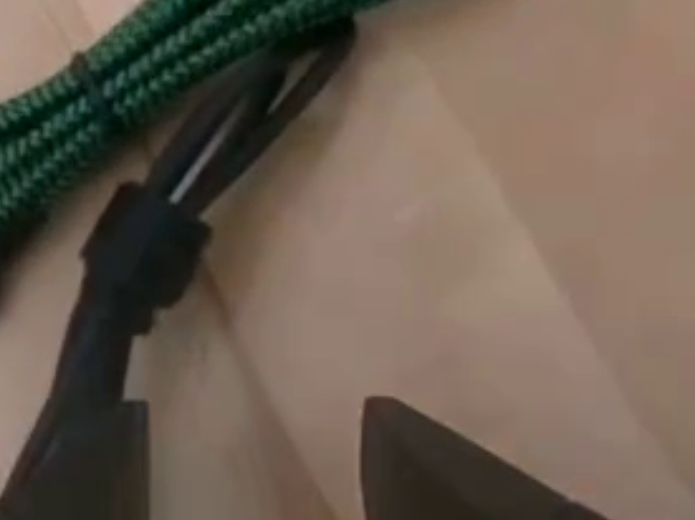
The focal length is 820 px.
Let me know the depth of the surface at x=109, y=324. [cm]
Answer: 12.6 cm.
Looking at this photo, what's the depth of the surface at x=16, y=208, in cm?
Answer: 13.6 cm.
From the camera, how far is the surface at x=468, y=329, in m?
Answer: 0.130 m.
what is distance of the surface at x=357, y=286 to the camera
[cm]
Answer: 13.3 cm.
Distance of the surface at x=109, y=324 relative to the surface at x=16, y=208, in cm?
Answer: 2.9 cm.
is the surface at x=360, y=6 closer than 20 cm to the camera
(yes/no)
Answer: Yes.
